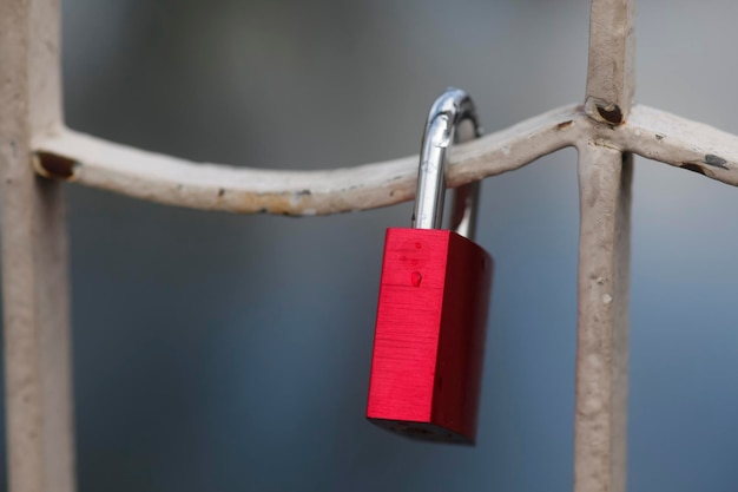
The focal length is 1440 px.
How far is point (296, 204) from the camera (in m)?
0.286
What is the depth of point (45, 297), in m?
0.305
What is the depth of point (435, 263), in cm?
25.9
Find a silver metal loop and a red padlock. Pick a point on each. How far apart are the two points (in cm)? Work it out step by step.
Silver metal loop: at (436, 165), depth ≈ 27.3 cm
Red padlock: at (434, 301), depth ≈ 25.8 cm
Gap across the image ≈ 2.5 cm
Depth gap = 27.3 − 25.8 = 1.5 cm
Straight-line distance = √(gap across the image² + depth gap²) = √(2.5² + 1.5²) = 2.9 cm
